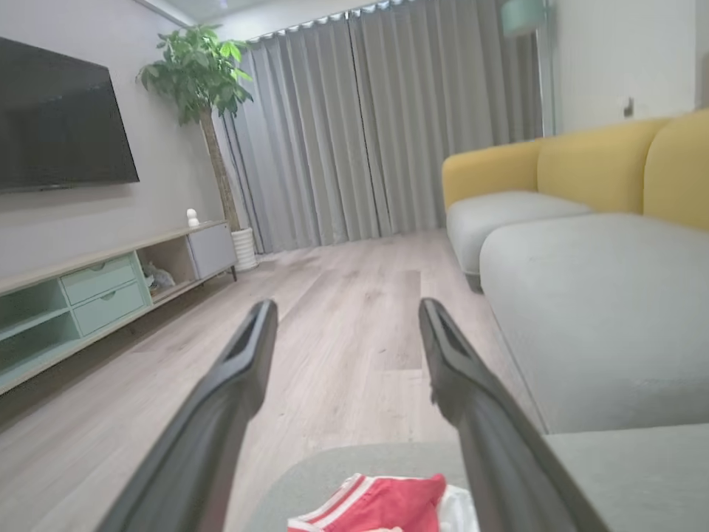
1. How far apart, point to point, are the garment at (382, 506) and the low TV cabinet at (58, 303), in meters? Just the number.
1.81
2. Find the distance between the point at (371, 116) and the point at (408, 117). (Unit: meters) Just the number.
0.33
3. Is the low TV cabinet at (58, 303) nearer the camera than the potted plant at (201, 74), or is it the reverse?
low TV cabinet
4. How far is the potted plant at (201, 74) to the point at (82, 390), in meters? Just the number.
2.27
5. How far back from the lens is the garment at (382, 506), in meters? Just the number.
0.24
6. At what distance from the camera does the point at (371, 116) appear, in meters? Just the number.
3.40
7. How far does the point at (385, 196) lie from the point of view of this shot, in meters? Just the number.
3.55
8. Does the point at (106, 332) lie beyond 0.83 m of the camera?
yes
